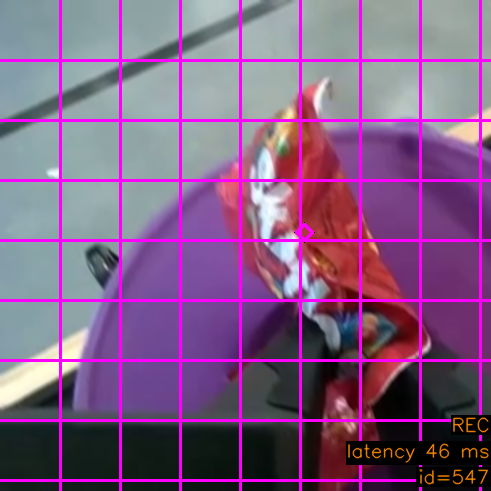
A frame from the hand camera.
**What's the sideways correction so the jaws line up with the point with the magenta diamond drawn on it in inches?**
left 0.4

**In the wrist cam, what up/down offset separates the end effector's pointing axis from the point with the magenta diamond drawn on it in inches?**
up 1.1

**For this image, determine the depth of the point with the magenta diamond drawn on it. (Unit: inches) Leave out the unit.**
3.5

